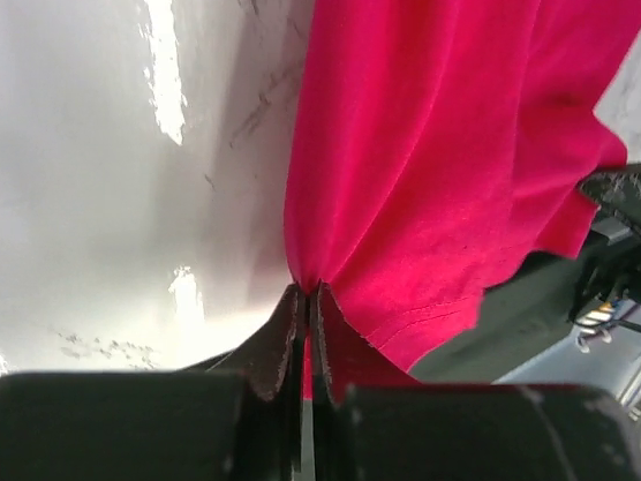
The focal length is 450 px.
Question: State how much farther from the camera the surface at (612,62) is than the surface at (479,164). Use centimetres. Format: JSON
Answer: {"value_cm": 3}

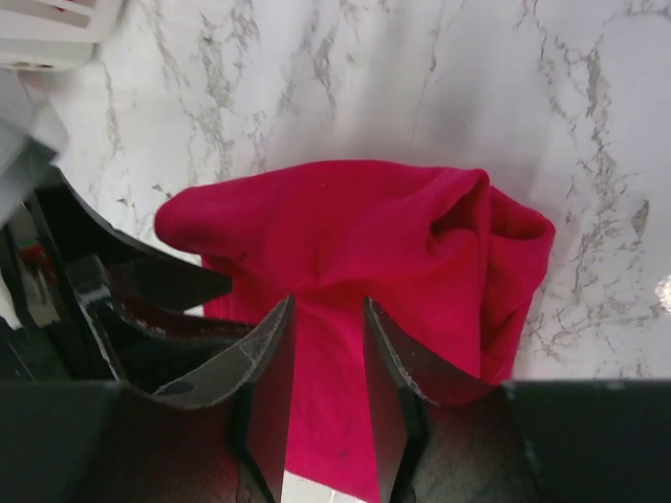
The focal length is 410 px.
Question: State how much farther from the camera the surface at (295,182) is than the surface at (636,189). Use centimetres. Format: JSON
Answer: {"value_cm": 4}

